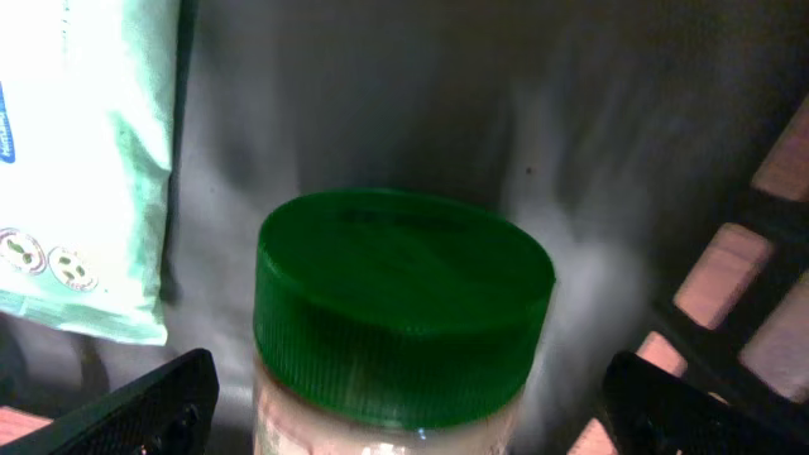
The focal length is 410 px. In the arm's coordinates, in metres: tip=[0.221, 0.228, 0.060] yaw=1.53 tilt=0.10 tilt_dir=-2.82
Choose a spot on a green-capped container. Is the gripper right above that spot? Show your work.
Green-capped container: at (406, 279)
Spot straight below the gripper: (403, 373)
Offset right in the picture ~ 0.000 m
Offset up in the picture ~ 0.028 m
Picture right, in the arm's axes = (cos(yaw), sin(yaw)) = (cos(1.53), sin(1.53)) = (0.041, 0.999)
Picture up, in the arm's axes = (-sin(yaw), cos(yaw)) = (-0.999, 0.041)
Move = offset right * picture right + offset up * picture up = 0.000 * (0.041, 0.999) + 0.028 * (-0.999, 0.041) = (-0.028, 0.001) m
Target = tip + move = (0.221, 0.228) + (-0.028, 0.001) = (0.193, 0.229) m
Distance to move = sqrt((-0.028)**2 + 0.001**2) = 0.028 m
Lined up (within 0.02 m)? 0.028 >= 0.02, so no
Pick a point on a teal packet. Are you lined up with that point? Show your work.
Teal packet: at (89, 49)
Spot straight below the gripper: (403, 373)
Offset right in the picture ~ -0.074 m
Offset up in the picture ~ 0.069 m
Picture right, in the arm's axes = (cos(yaw), sin(yaw)) = (cos(1.53), sin(1.53)) = (0.041, 0.999)
Picture up, in the arm's axes = (-sin(yaw), cos(yaw)) = (-0.999, 0.041)
Move = offset right * picture right + offset up * picture up = -0.074 * (0.041, 0.999) + 0.069 * (-0.999, 0.041) = (-0.072, -0.071) m
Target = tip + move = (0.221, 0.228) + (-0.072, -0.071) = (0.149, 0.157) m
Distance to move = sqrt((-0.072)**2 + (-0.071)**2) = 0.101 m
Lined up (within 0.02 m)? 0.101 >= 0.02, so no
